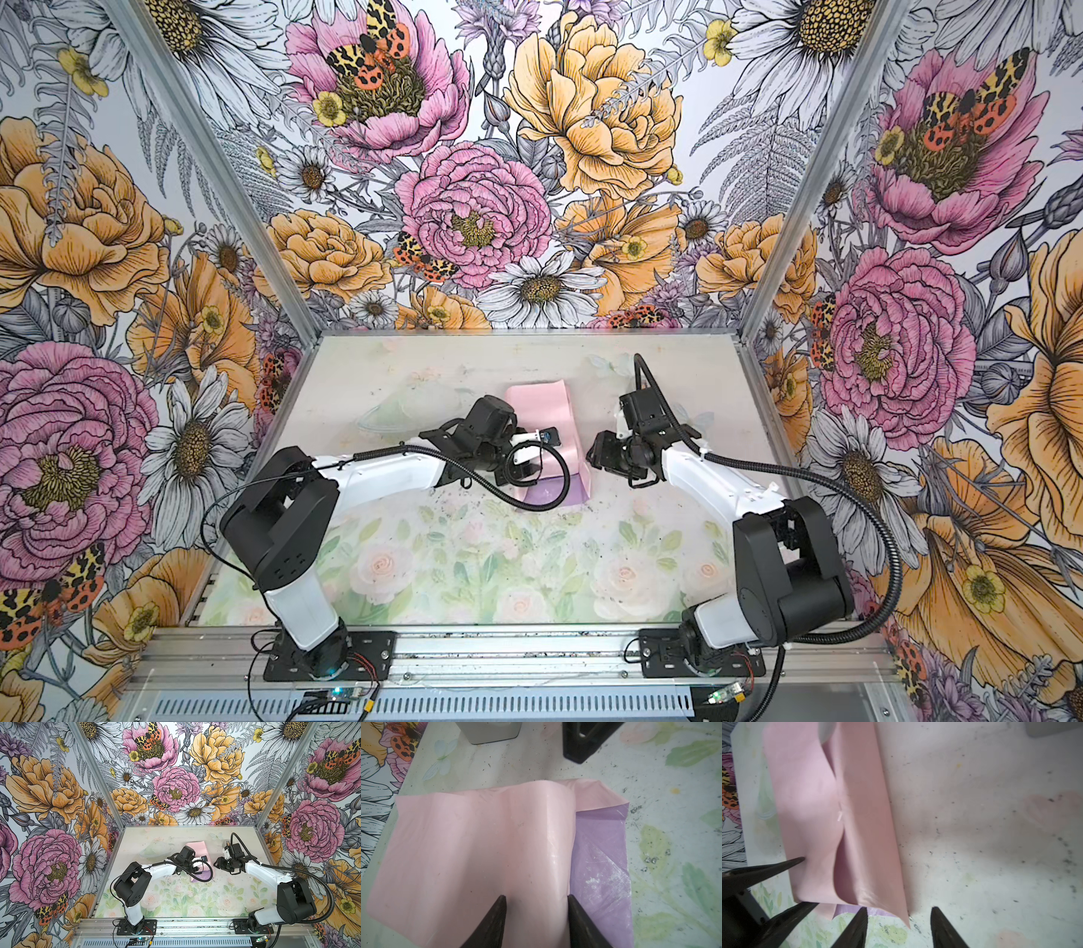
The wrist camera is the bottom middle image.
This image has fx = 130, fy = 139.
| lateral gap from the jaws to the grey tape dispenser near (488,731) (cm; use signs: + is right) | -9 |
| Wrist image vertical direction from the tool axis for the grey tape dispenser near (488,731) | up |
